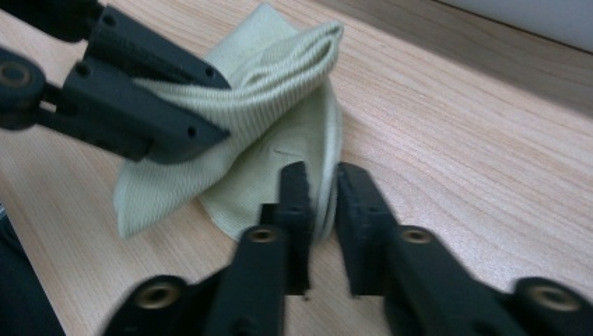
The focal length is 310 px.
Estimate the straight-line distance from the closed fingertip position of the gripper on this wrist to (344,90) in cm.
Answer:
5.1

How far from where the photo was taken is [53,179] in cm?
16.8

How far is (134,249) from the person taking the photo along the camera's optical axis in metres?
0.138

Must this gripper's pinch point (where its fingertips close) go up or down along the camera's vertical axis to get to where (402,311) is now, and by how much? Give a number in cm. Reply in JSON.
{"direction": "down", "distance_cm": 2.3}

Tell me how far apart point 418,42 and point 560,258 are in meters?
0.099

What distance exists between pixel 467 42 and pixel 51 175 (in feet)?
0.734

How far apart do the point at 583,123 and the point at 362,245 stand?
100 mm

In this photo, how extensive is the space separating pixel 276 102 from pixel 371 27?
0.096 metres

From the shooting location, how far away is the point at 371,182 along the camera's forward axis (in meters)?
0.085

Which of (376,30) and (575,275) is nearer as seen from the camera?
(575,275)

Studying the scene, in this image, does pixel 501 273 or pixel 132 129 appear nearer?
pixel 132 129

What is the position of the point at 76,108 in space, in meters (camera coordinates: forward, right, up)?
(0.071, -0.052, 0.014)

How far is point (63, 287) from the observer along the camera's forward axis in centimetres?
14.1

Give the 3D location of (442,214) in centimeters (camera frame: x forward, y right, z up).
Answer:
(10.9, 5.3, -1.7)

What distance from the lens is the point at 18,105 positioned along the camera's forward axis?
0.062 metres

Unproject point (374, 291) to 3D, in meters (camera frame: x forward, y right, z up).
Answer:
(0.074, 0.019, -0.030)

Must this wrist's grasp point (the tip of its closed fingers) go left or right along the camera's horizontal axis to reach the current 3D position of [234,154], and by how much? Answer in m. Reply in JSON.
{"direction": "left", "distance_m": 0.029}

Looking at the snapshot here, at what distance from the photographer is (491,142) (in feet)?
0.372

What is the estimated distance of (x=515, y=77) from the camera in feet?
0.393

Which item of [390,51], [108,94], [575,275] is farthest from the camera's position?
[390,51]

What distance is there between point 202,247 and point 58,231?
3.33 inches

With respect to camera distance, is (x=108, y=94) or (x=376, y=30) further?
(x=376, y=30)

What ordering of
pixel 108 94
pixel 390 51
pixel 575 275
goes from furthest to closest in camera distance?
pixel 390 51 → pixel 575 275 → pixel 108 94

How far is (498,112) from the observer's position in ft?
0.382

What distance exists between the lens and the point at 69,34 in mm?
78

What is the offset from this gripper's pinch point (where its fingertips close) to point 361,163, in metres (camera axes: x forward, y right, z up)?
(0.012, 0.018, 0.008)

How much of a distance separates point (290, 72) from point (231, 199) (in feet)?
0.183
